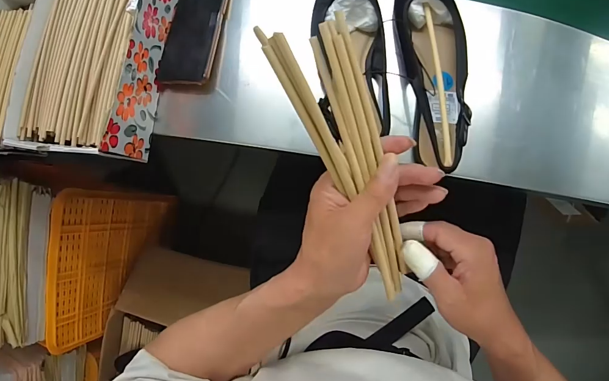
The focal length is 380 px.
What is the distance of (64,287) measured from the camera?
2.423 feet

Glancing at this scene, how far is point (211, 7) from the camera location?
462mm

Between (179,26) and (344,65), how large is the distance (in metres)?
0.305

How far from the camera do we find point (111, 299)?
3.074 ft

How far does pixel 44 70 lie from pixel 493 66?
154.4 cm

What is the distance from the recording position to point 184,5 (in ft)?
1.569

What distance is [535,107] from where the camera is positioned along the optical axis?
4.516ft

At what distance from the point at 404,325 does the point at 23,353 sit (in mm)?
878

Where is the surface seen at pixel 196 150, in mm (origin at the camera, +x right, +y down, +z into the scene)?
(-360, -132, 1220)

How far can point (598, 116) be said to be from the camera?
3.846 ft

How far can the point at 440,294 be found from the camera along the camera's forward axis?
31.6 cm

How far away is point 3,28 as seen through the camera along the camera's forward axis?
1.605 feet

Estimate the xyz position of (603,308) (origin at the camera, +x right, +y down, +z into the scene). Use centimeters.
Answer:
(108.5, 43.2, 98.4)

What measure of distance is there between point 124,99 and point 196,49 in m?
0.117

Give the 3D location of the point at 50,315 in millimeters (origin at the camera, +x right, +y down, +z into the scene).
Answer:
(-579, 298, 692)

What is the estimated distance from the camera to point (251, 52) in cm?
148.3
